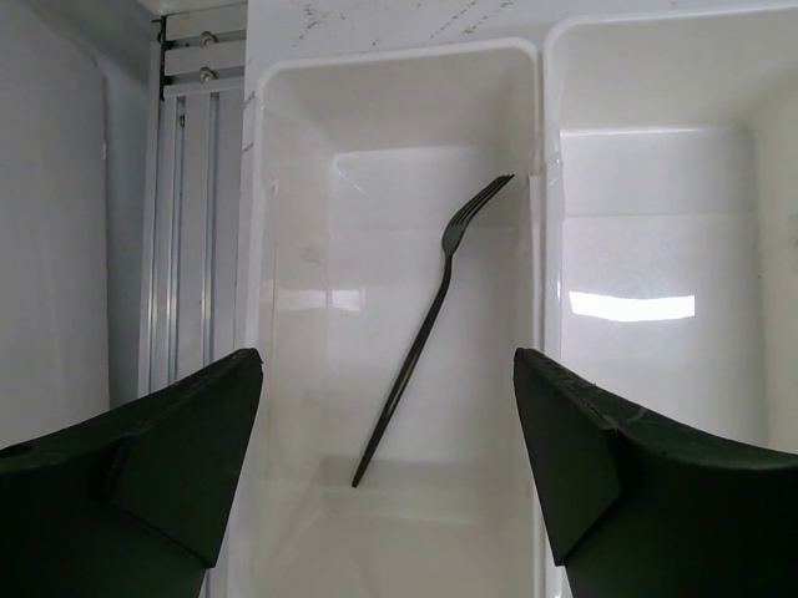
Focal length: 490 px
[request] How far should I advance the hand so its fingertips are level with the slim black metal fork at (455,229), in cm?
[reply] 15 cm.
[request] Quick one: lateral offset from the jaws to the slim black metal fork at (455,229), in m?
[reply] 0.04 m to the right.
